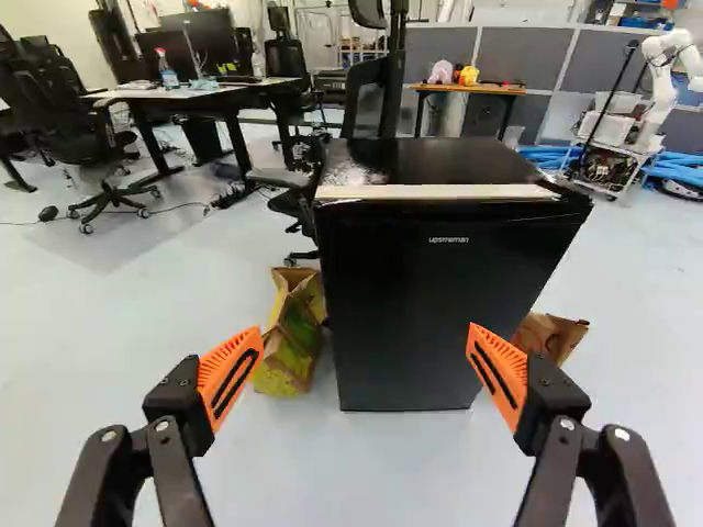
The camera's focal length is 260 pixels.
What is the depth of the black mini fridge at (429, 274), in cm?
51.0
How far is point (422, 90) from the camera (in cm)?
259.4
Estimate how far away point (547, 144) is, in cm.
281.1
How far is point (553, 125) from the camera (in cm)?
268.6
